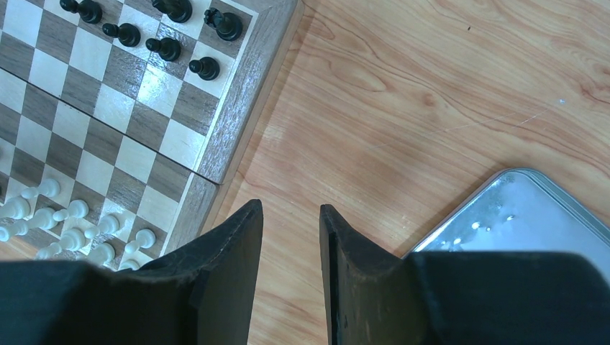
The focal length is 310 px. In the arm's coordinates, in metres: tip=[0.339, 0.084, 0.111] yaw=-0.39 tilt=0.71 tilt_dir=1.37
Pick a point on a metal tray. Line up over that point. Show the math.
Metal tray: pixel (519, 215)
Where the gripper would land: (314, 172)
Gap right in the picture ~ 0.147 m
Gap up in the picture ~ -0.027 m
Picture right, in the arm's axes = (cos(yaw), sin(yaw)) = (cos(-0.39), sin(-0.39)) = (0.925, -0.380)
Picture up, in the arm's axes = (-sin(yaw), cos(yaw)) = (0.380, 0.925)
Move = gap right * picture right + gap up * picture up = 0.147 * (0.925, -0.380) + (-0.027) * (0.380, 0.925) = (0.126, -0.081) m
New position = tip + move = (0.339, 0.084) + (0.126, -0.081) = (0.465, 0.003) m
Distance to move = sqrt(0.126**2 + (-0.081)**2) = 0.150 m
Lined up before moving (within 0.02 m)? 0.150 >= 0.02, so no
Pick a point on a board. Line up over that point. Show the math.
Board: pixel (126, 129)
Where the gripper would land: (314, 172)
Gap right in the picture ~ -0.143 m
Gap up in the picture ~ 0.034 m
Picture right, in the arm's axes = (cos(yaw), sin(yaw)) = (cos(-0.39), sin(-0.39)) = (0.925, -0.380)
Picture up, in the arm's axes = (-sin(yaw), cos(yaw)) = (0.380, 0.925)
Move = gap right * picture right + gap up * picture up = -0.143 * (0.925, -0.380) + 0.034 * (0.380, 0.925) = (-0.119, 0.086) m
New position = tip + move = (0.339, 0.084) + (-0.119, 0.086) = (0.220, 0.170) m
Distance to move = sqrt((-0.119)**2 + 0.086**2) = 0.147 m
Lined up before moving (within 0.02 m)? 0.147 >= 0.02, so no
